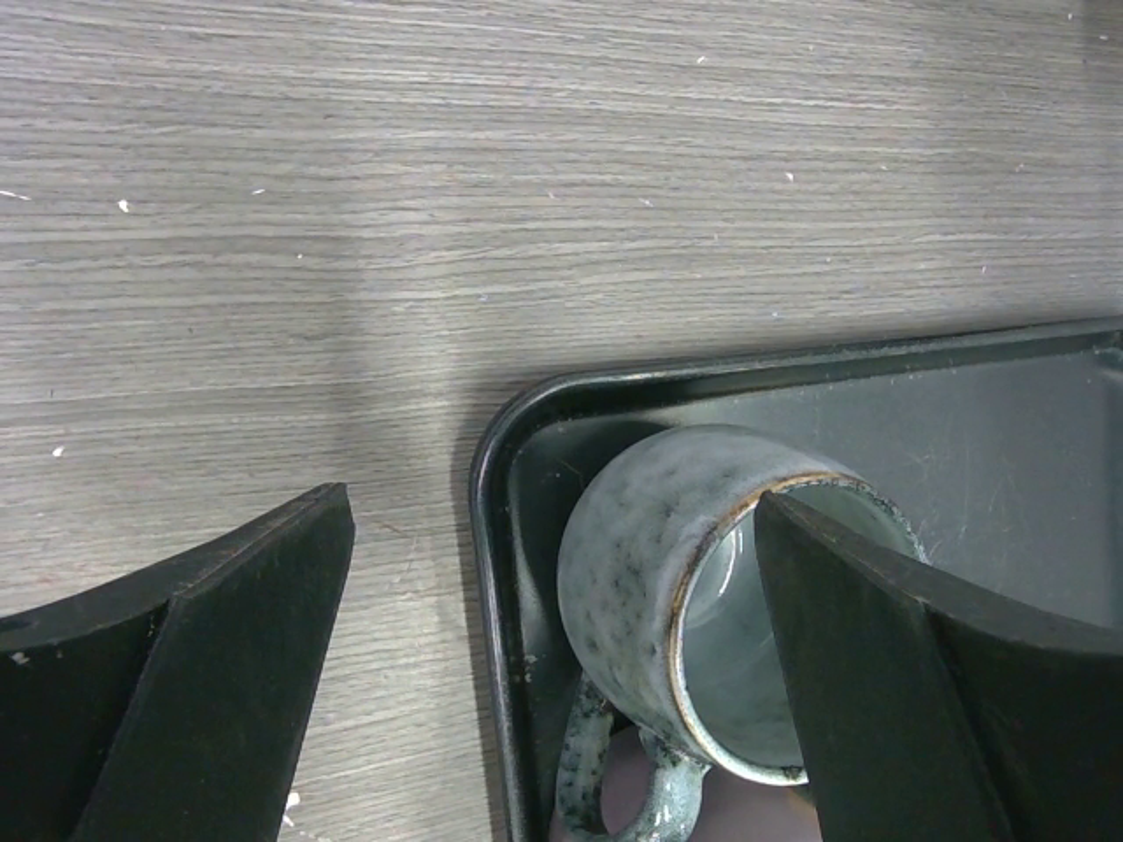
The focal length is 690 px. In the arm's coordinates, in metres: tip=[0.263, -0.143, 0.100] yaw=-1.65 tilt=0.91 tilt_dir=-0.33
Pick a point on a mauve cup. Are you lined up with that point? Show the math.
Mauve cup: pixel (660, 595)
Spot straight below the gripper: (489, 477)
Offset right in the image ≈ 0.028 m
Offset up in the image ≈ -0.023 m
Image right, in the arm's axes = (cos(yaw), sin(yaw)) = (cos(-1.65), sin(-1.65)) = (-0.079, -0.997)
Image up, in the arm's axes = (-sin(yaw), cos(yaw)) = (0.997, -0.079)
Move = offset right × image right + offset up × image up = 0.028 × (-0.079, -0.997) + (-0.023) × (0.997, -0.079) = (-0.025, -0.026) m
New position = tip + move = (0.263, -0.143) + (-0.025, -0.026) = (0.238, -0.169) m
Length of the move = √((-0.025)² + (-0.026)²) = 0.036 m
Lined up (within 0.02 m)? 0.036 ≥ 0.02, so no
